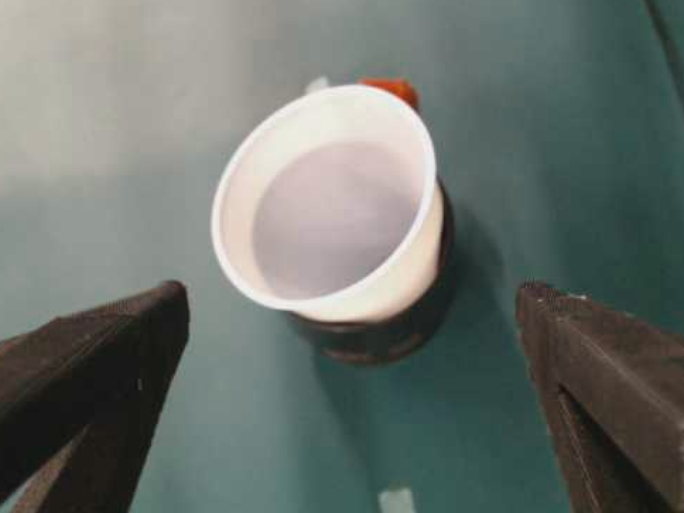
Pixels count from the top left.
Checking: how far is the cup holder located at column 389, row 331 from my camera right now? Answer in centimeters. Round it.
32 cm

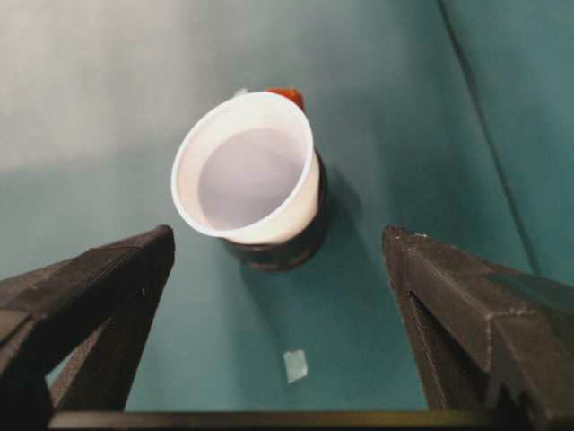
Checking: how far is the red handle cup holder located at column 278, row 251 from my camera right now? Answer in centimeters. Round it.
32 cm

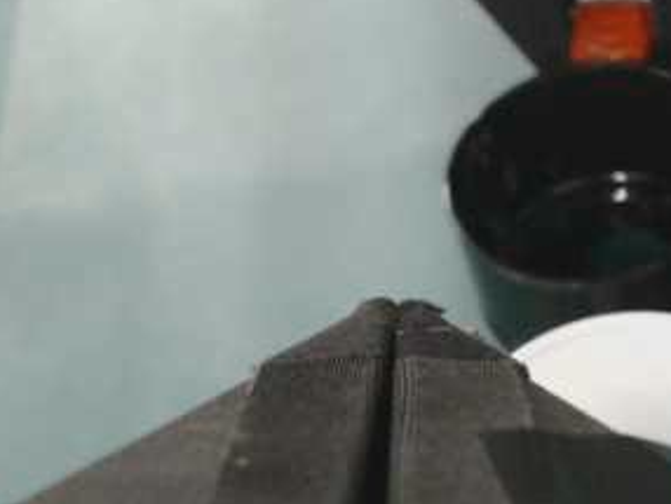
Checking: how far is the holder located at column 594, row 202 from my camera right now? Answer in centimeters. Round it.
40 cm

